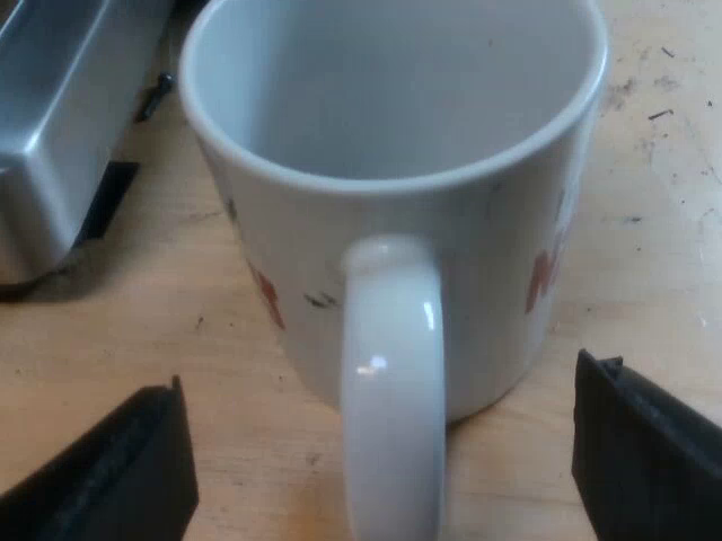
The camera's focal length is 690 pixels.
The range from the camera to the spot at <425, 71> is 180 millimetres.
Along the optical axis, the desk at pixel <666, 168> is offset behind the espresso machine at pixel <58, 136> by 34 millimetres.
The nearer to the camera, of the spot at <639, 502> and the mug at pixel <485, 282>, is the spot at <639, 502>.
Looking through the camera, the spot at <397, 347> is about 109 millimetres away.
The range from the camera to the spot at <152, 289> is 223 millimetres.
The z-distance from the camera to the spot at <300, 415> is 192 millimetres.
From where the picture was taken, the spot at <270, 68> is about 162 millimetres away.
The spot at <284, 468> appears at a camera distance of 183 millimetres.
